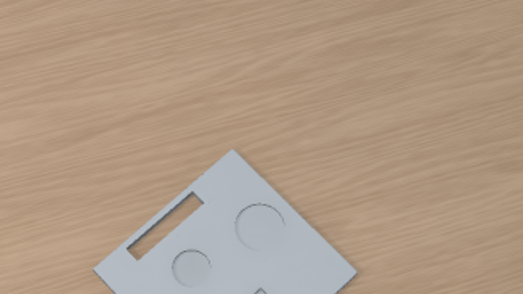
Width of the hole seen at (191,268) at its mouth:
0.032m
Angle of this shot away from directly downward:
23 deg
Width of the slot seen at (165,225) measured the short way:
0.015m
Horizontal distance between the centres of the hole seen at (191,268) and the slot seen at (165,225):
0.042m
